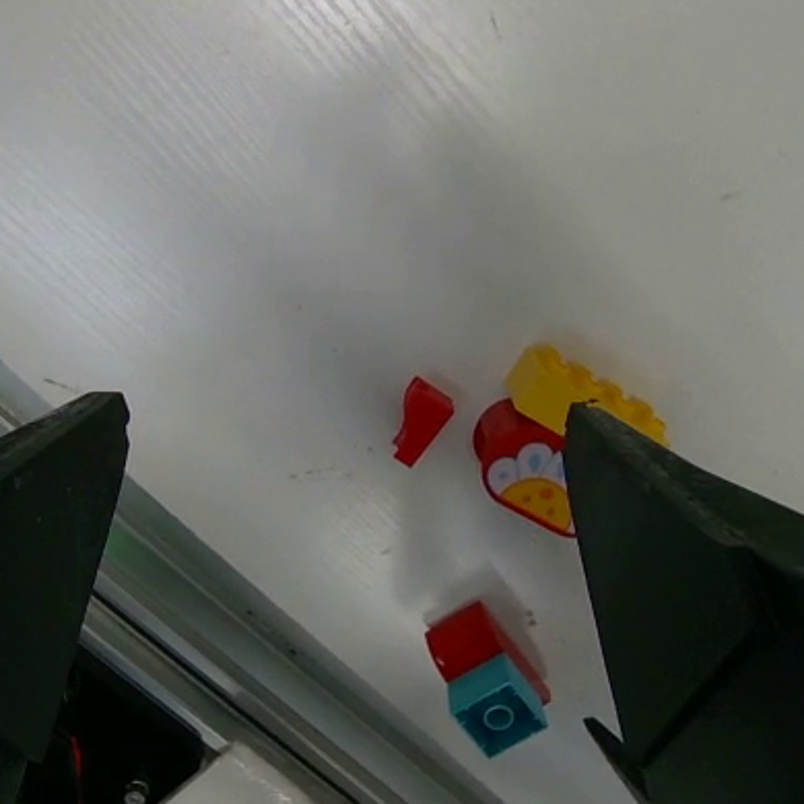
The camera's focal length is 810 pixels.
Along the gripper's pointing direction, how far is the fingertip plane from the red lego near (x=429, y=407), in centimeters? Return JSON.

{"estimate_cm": 10.8}

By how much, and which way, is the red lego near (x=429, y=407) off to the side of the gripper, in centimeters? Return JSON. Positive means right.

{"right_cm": 2.9}

